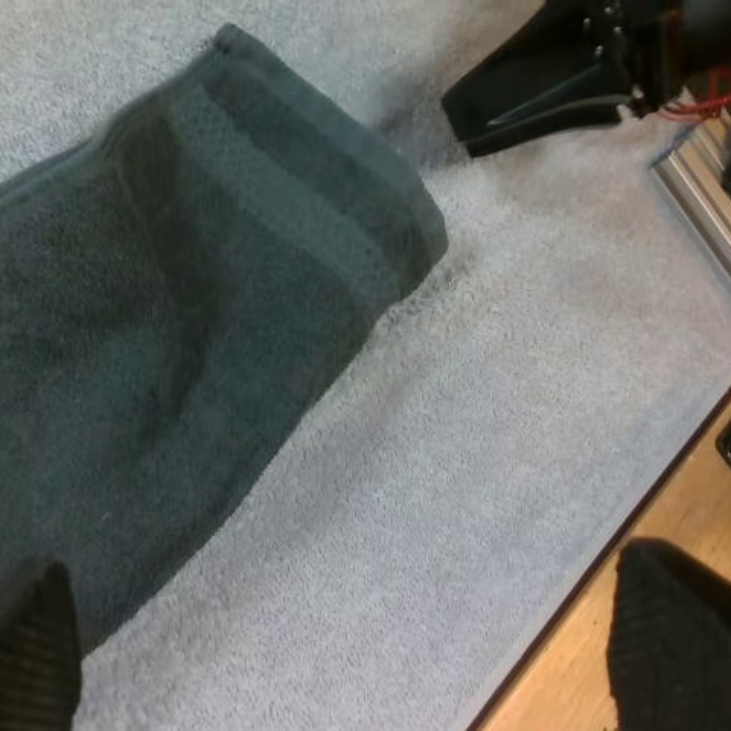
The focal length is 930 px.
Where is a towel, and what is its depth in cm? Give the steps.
Location: (63, 373)
Edge pixels: (10, 181), (224, 518)
Size in the image = √((224 - 10)² + (518 - 181)²) = 399 px
Real size ≈ 14.8 cm
Distance = focal length × real size / size in the image = 930 × 14.8 / 399 = 34.5 cm
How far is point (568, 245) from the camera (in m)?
0.471
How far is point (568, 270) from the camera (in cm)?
46.7
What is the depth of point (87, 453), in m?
0.330
